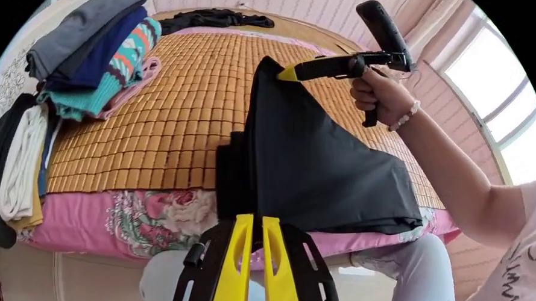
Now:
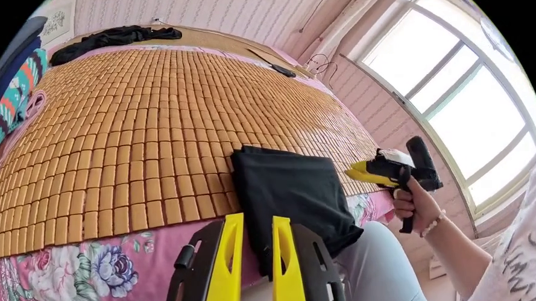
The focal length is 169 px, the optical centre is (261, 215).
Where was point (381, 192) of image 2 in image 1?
[445, 212]
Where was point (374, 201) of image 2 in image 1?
[438, 218]
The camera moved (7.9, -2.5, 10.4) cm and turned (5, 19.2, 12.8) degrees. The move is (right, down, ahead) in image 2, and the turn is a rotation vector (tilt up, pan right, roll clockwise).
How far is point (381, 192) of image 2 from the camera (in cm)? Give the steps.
Same point in image 1: (445, 212)
Lens distortion: too large to triangulate
Depth by eye ≈ 56.2 cm
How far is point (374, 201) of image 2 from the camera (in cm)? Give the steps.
Same point in image 1: (438, 218)
Lens distortion: too large to triangulate
Depth by eye ≈ 50.4 cm
